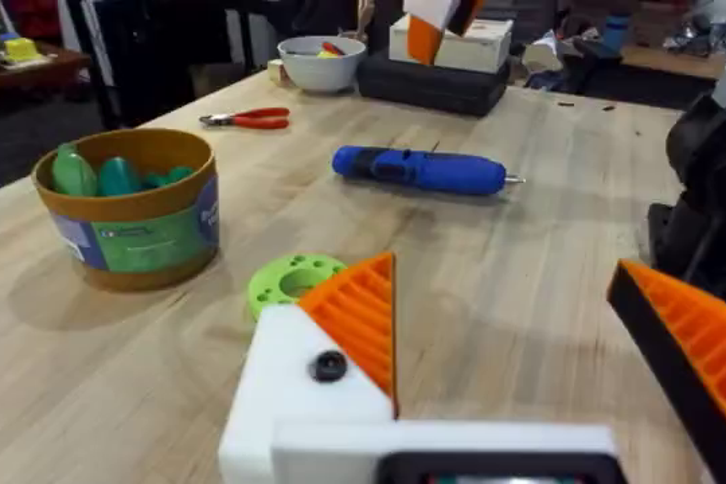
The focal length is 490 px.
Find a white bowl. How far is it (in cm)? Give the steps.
Position in the image: (320, 74)
Endpoints: (284, 64), (356, 64)
Span in the image = 356 − 284 = 72 px
Physical span ≈ 12.2 cm
Distance from the camera = focal length × physical span ÷ span in the image = 490 × 12.2 ÷ 72 = 83.0 cm
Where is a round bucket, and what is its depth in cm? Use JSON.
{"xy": [141, 235], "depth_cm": 38.6}
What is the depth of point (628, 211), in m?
0.563
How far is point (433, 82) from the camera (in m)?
0.789
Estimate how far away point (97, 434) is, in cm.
31.2
